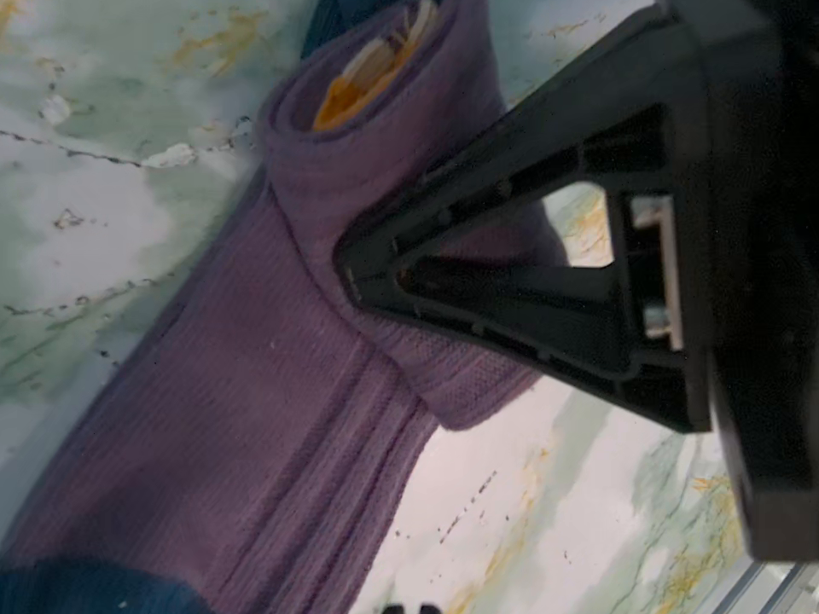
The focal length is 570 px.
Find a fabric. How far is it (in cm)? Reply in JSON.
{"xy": [193, 541], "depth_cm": 12.8}
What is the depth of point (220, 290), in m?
0.129
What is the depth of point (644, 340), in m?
0.103
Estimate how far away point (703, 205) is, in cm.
8.3
